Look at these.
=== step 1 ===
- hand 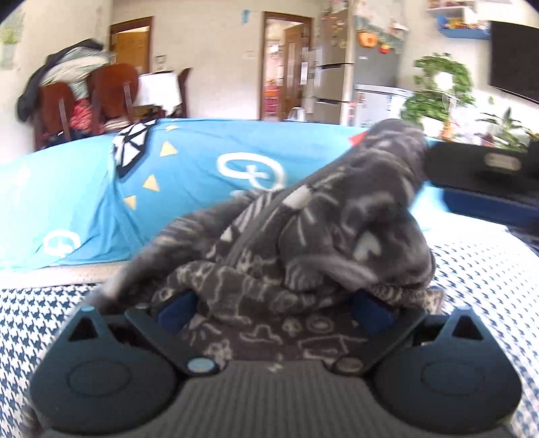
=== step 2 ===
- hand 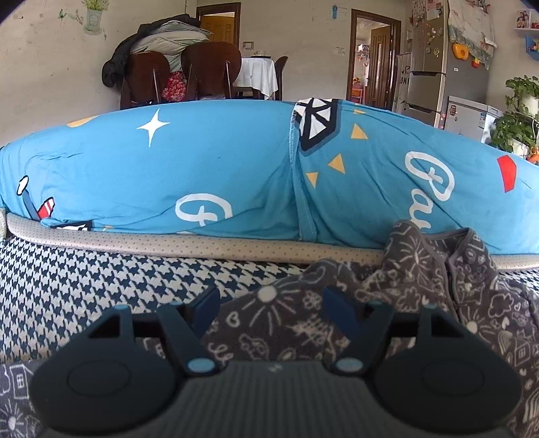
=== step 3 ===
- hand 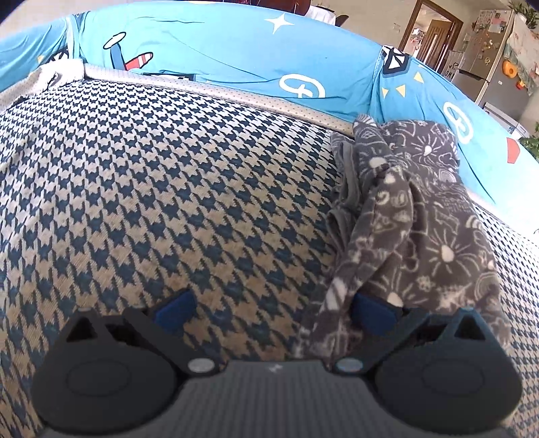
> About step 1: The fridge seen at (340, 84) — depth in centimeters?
approx. 192.7 centimeters
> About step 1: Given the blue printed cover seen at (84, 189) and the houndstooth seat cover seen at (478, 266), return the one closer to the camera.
the blue printed cover
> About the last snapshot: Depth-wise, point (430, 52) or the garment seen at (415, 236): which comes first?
the garment seen at (415, 236)
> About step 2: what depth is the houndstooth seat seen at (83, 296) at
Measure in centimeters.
approx. 22.4 centimeters
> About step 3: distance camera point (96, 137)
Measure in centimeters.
approx. 22.9 centimeters
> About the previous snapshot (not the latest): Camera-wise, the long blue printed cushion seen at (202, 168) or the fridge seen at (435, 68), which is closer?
the long blue printed cushion
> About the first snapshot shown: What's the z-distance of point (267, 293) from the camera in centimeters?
approx. 11.5 centimeters
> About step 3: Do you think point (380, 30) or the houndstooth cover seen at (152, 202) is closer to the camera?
the houndstooth cover seen at (152, 202)
